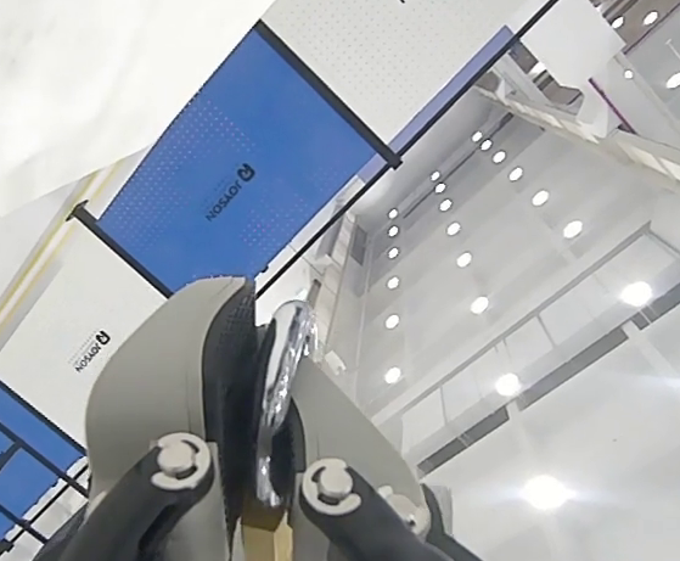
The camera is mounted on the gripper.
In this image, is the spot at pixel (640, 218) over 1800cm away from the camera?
No.
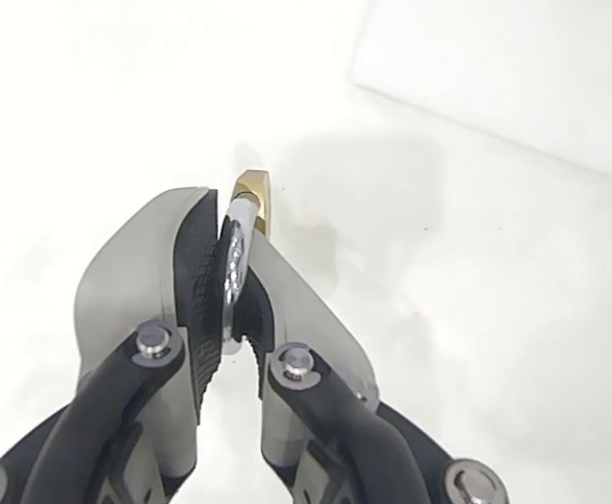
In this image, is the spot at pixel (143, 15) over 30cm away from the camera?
No.
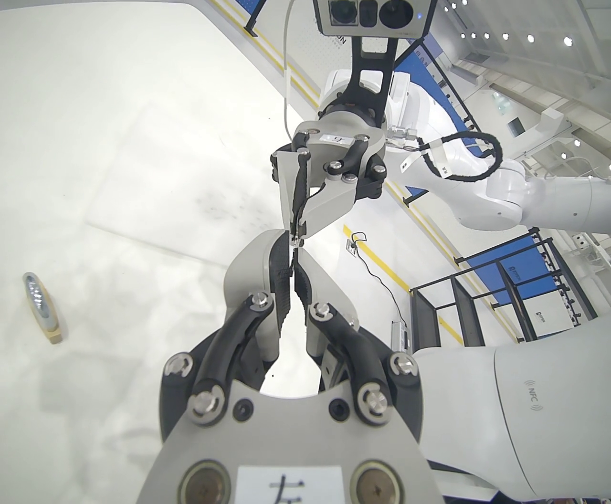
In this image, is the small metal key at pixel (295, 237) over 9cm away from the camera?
Yes.
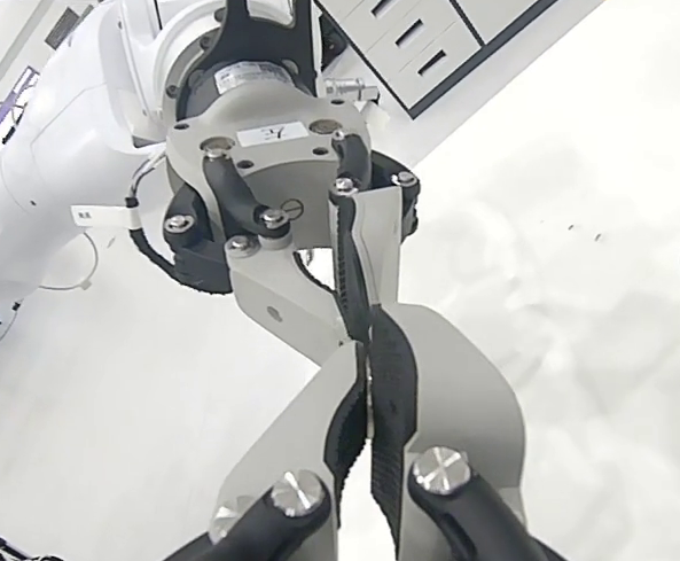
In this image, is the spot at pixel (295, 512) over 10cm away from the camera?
No.
